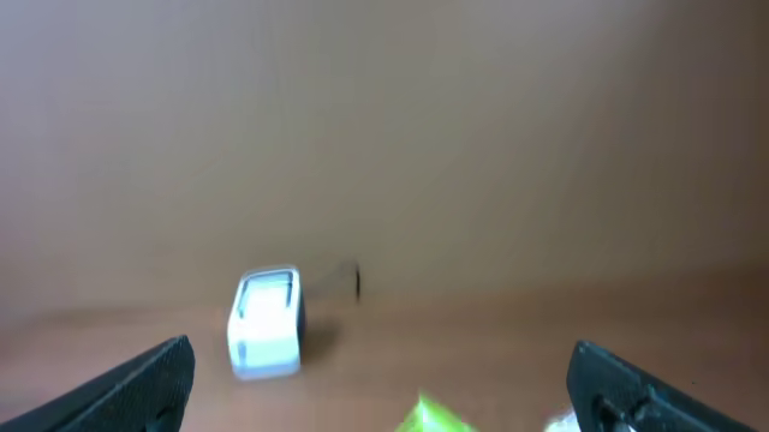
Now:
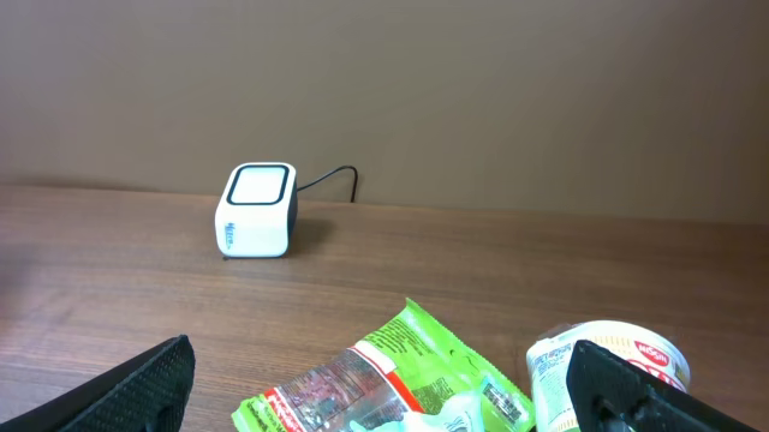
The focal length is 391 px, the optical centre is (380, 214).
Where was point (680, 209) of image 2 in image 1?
[672, 261]
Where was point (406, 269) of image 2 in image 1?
[417, 363]
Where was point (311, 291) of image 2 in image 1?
[327, 400]
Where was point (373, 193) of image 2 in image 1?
[376, 287]
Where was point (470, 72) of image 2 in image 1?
[447, 166]
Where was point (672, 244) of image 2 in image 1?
[672, 298]
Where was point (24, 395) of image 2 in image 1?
out of view
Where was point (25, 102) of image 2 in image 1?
[47, 247]
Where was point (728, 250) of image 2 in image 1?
[728, 296]
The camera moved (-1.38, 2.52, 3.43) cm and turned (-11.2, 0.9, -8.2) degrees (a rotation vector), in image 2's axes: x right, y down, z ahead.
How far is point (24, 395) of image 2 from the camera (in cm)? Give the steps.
In image 1: out of view, so can't triangulate
Depth by eye ≈ 30.6 cm
